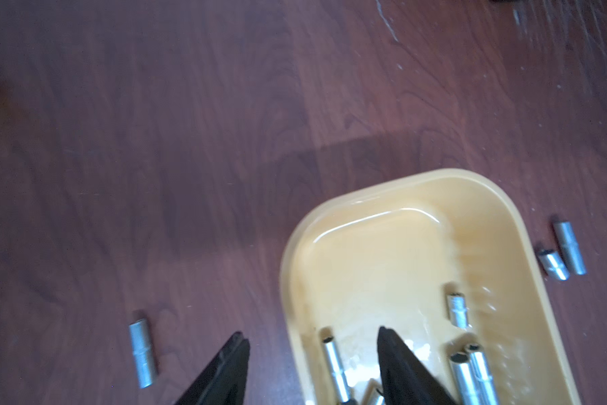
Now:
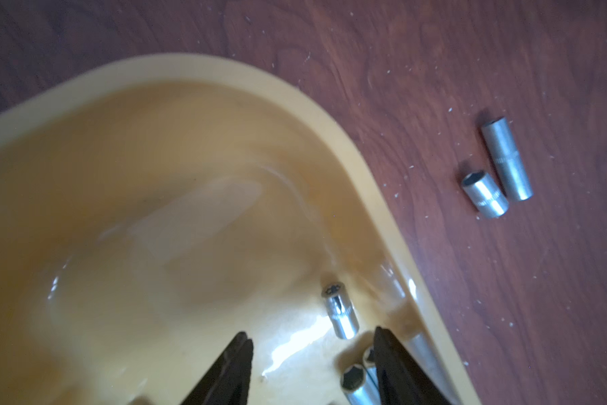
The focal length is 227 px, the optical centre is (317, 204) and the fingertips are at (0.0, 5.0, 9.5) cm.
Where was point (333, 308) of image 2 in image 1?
[455, 304]
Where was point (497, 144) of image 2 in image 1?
[563, 235]
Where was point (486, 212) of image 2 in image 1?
[553, 275]
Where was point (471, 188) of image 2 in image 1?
[544, 257]
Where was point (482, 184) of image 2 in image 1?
[552, 256]
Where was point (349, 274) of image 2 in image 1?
[471, 289]
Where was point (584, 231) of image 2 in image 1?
out of view
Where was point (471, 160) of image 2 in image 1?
[544, 242]
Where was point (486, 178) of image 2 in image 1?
[555, 254]
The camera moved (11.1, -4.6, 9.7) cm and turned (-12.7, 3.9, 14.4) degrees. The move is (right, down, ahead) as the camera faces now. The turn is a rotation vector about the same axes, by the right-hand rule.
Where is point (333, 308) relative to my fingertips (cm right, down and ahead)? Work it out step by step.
In image 1: (455, 304)
Lens distortion: small
Corrected for the turn = (455, 304) rotated by (12.7, -3.9, -14.4) degrees = (441, 215)
Shift in x = 441 - 333 = 108 px
Pixels from centre = 441 - 317 = 124 px
Depth = (focal length * move right - pixels from centre * move ahead) / shift = (227 * 11.1 - 124 * 9.7) / 108 = (2519.7 - 1202.8) / 108 = 1316.9 / 108 = 12.2 cm
Right of the camera ~ 0.9 cm
Down from the camera ~ 5.2 cm
From the fingertips = (right, down, depth) - fingertips = (0.9, 5.2, 12.2) - (0.0, 5.0, 9.5) = (0.9, 0.2, 2.7) cm
Is that point where the fingertips would close? no
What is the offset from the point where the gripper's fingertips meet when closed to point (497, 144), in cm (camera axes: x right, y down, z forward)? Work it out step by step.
In image 1: (563, 235)
Lens distortion: small
Corrected for the turn = (563, 235) rotated by (12.7, -3.9, -14.4) degrees = (531, 127)
Shift in x = 531 - 497 = 34 px
Pixels from centre = 531 - 317 = 214 px
Depth = (focal length * move right - pixels from centre * move ahead) / shift = (227 * 11.1 - 214 * 9.7) / 34 = (2519.7 - 2075.8) / 34 = 443.9 / 34 = 13.1 cm
Right of the camera ~ 10.5 cm
Down from the camera ~ -3.2 cm
From the fingertips = (right, down, depth) - fingertips = (10.5, -3.2, 13.1) - (0.0, 5.0, 9.5) = (10.5, -8.2, 3.6) cm
Is that point where the fingertips would close? no
